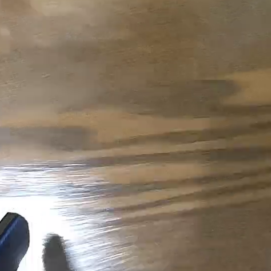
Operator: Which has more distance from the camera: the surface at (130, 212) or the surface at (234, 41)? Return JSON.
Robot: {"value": "surface at (234, 41)"}
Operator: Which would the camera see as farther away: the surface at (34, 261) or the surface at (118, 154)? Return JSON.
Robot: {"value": "surface at (118, 154)"}
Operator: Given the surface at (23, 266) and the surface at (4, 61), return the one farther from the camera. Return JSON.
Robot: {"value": "surface at (4, 61)"}
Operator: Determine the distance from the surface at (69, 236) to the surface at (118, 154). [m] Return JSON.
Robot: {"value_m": 0.045}
